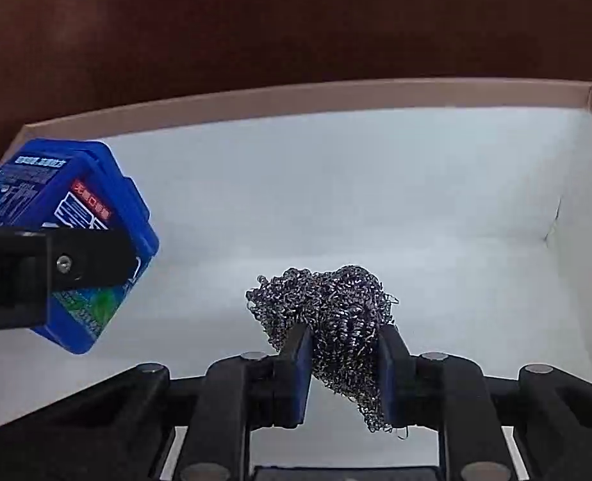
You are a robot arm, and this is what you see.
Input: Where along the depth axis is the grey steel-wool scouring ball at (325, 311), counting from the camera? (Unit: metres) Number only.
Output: 0.146
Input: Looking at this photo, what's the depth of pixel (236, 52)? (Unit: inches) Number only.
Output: 9.6
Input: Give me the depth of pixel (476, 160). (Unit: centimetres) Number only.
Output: 24.2
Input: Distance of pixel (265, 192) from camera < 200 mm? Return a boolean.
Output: false
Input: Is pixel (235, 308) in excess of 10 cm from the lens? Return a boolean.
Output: true
